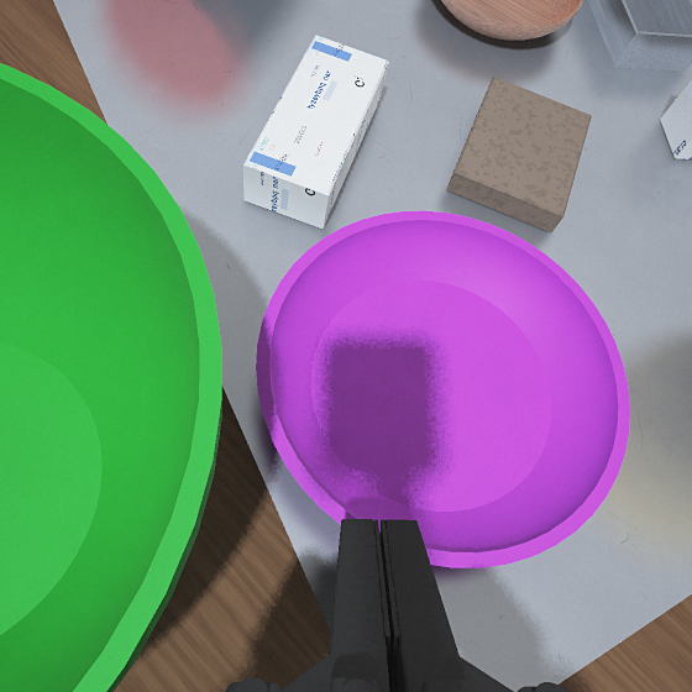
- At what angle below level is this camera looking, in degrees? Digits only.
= 63
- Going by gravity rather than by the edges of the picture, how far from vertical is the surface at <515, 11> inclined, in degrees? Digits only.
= 90
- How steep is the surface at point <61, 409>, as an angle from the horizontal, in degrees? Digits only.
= 0
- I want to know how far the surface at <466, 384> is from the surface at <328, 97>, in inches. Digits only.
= 4.4
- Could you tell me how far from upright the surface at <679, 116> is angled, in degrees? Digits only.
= 0
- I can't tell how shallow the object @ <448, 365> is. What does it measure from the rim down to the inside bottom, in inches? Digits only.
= 0.6
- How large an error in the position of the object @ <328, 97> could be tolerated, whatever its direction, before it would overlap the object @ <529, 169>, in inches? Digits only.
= 1.4
